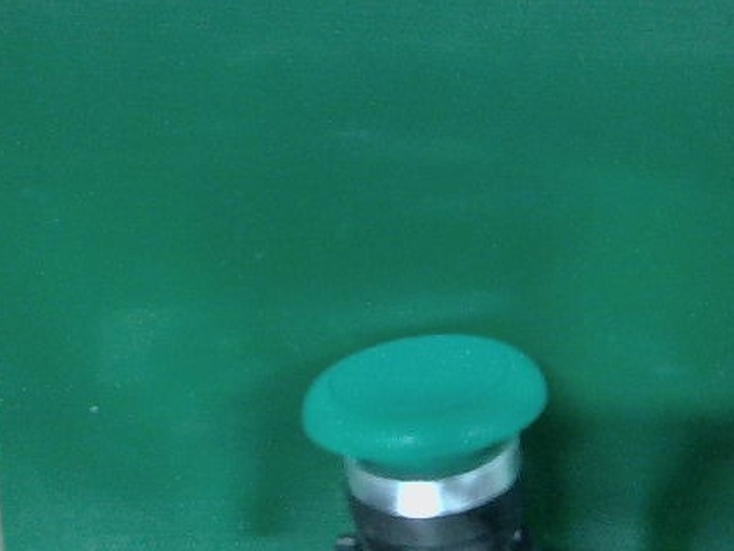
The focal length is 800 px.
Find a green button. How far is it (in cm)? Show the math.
Pixel: (417, 406)
Opposite edges: (304, 406), (543, 406)
Apparent size = 543 - 304 = 239 px
Actual size ≈ 4.7 cm
Distance from the camera = focal length · actual size / apparent size = 800 · 4.7 / 239 = 15.7 cm
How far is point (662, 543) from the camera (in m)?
0.185
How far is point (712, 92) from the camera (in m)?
0.161
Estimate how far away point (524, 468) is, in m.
0.184
